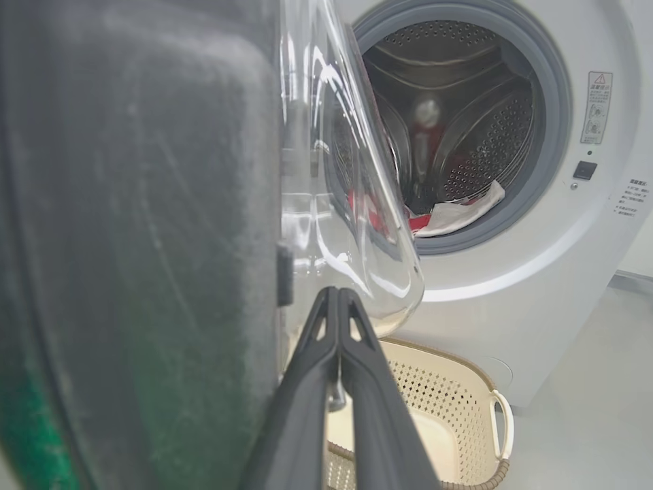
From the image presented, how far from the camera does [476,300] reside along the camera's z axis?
1.613 ft

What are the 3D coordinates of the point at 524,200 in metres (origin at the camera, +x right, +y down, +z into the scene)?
(0.260, -0.058, 0.428)

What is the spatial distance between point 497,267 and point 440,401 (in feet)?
0.85

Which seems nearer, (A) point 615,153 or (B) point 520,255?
(A) point 615,153

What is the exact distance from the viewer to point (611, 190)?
0.38 m

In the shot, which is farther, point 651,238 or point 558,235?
point 651,238

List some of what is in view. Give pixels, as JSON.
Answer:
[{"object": "door", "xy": [101, 239]}]

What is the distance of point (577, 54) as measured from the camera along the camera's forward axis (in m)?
0.35

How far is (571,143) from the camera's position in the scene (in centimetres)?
38.8

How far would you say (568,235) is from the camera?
16.83 inches

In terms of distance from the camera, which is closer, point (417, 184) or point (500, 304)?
point (500, 304)

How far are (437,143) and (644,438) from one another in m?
0.71

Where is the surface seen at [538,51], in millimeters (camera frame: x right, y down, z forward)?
(227, -208, 351)

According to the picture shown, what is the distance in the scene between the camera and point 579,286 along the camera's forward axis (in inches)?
17.57

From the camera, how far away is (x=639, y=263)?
983 mm

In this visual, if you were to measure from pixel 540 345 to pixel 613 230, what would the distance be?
208 millimetres

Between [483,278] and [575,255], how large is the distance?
0.12 m

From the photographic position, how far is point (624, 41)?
12.77 inches
